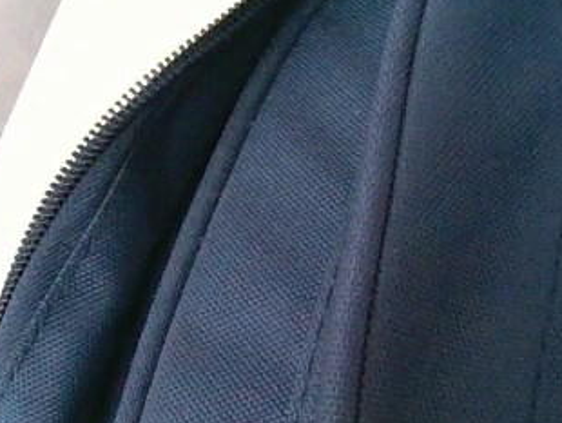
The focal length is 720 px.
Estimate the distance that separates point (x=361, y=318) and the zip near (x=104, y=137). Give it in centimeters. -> Best guess: 5.4 cm.
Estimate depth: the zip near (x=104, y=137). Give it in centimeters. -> Its depth is about 12.0 cm.
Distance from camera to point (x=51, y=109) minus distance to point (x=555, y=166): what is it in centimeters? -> 45.3 cm farther.
